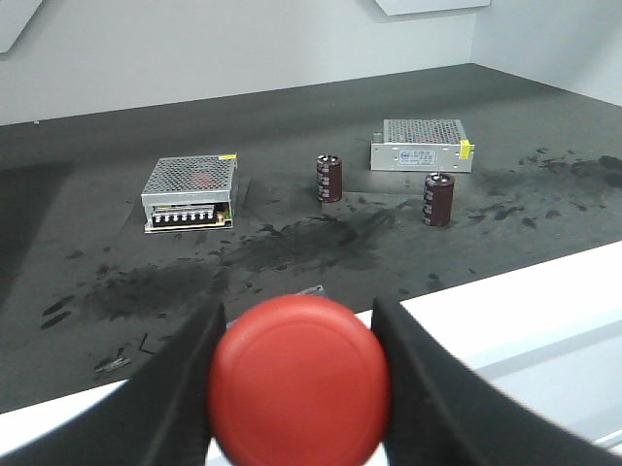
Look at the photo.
The red-capped push-button switch located at 299,388 sits 3.5 inches from the camera.
Measured from the camera, the closer of point 303,46 and point 396,261 is point 396,261.
From the viewpoint of this photo, point 250,125 is 32.7 inches away.
From the red-capped push-button switch located at 299,388 to point 396,261 it is 15.1 inches.
